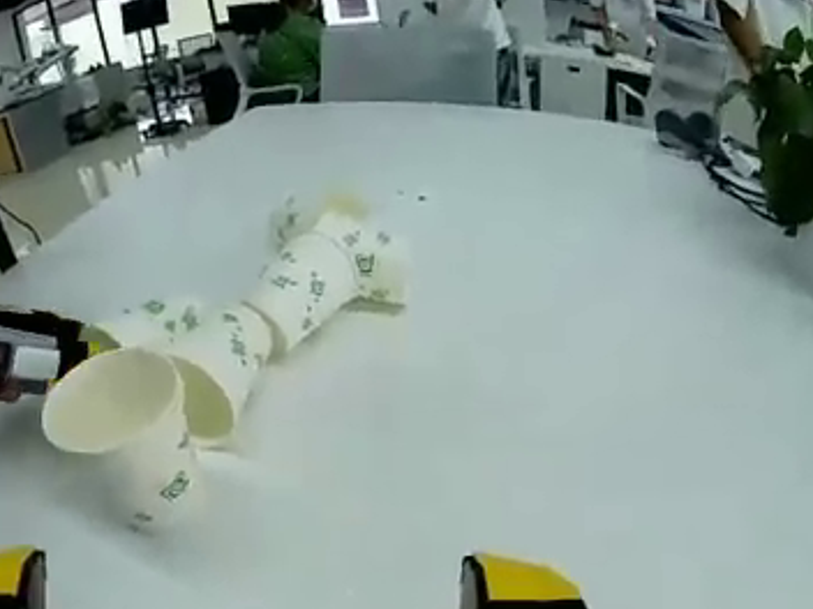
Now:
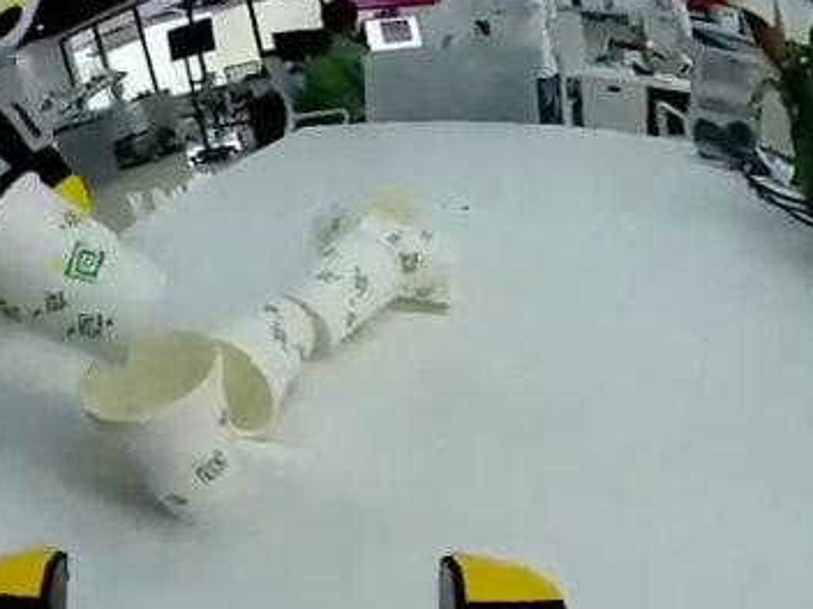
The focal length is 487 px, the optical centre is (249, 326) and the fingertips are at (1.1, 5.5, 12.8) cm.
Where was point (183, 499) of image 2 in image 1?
[149, 516]
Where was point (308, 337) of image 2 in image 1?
[265, 344]
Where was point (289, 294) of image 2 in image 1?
[247, 300]
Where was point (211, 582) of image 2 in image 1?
[180, 594]
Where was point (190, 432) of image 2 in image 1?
[152, 456]
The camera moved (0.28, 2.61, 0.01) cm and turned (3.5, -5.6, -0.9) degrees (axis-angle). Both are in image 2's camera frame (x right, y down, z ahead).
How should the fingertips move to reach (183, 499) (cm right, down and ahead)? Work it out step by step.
Same point in image 1: (149, 516)
Lens distortion: too large to triangulate
Estimated depth ≈ 25.5 cm
Right of the camera ≈ -3.6 cm
Down from the camera ≈ 9.5 cm
Offset = (right, down, depth) - fingertips = (-3.6, 9.5, 25.5) - (1.1, 5.5, 12.8) = (-4.7, 4.0, 12.7) cm
Between the fingers? no
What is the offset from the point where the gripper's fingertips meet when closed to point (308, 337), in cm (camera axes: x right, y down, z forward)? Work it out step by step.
Same point in image 1: (265, 344)
Lens distortion: small
Corrected for the turn = (265, 344) rotated by (-3.5, 5.6, 0.9) degrees = (313, 375)
Shift in y = 375 - 337 = 38 px
Pixels from centre = 375 - 326 = 49 px
Depth = (focal length * move down - pixels from centre * move ahead) / shift = (487 * 2.61 - 49 * 0.01) / 38 = (1271.07 - 0.49) / 38 = 1270.58 / 38 = 33.4 cm
Right of the camera = (x - centre x) * depth / focal length = (308 - 249) * 33.4 / 487 = 4.0 cm
Down from the camera = (y - centre y) * depth / focal length = (337 - 326) * 33.4 / 487 = 0.8 cm
Offset = (right, down, depth) - fingertips = (4.0, 0.8, 33.4) - (1.1, 5.5, 12.8) = (2.9, -4.7, 20.6) cm
Between the fingers? no
